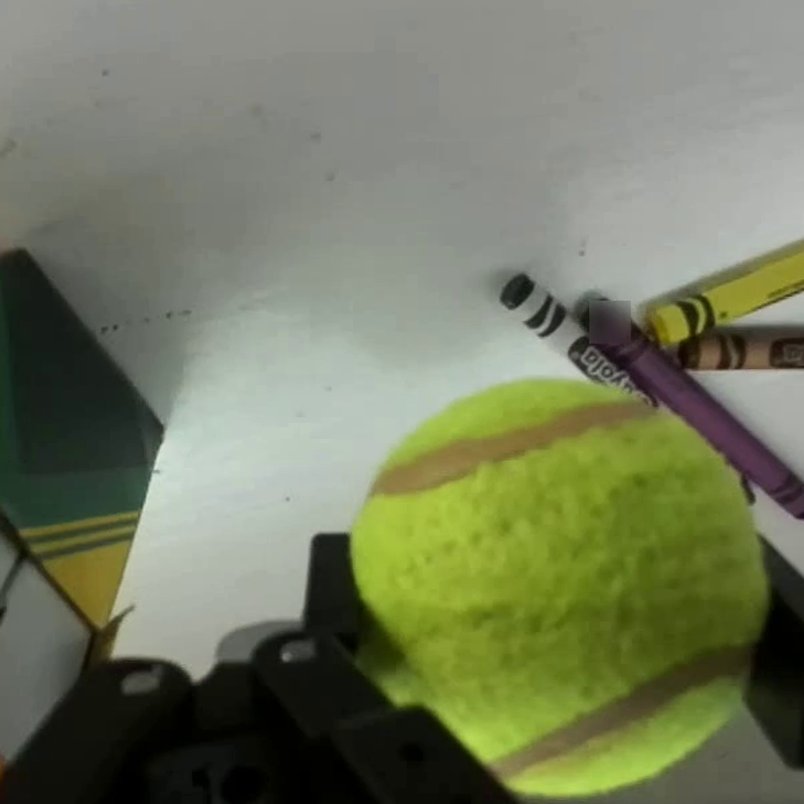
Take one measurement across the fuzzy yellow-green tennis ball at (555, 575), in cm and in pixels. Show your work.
Real size ≈ 6.4 cm
Edge pixels: (390, 451), (734, 709)
Size in the image = √((734 − 390)² + (709 − 451)²) = 430 px
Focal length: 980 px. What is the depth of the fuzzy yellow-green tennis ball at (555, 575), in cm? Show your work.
Depth = focal length × real size ÷ size in the image = 980 × 6.4 ÷ 430 = 14.6 cm
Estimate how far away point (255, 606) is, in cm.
28.2
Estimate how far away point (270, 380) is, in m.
0.25
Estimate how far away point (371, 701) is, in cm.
11.2
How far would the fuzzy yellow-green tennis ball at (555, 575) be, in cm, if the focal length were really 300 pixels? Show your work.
Depth = focal length × real size ÷ size in the image = 300 × 6.4 ÷ 430 = 4.5 cm
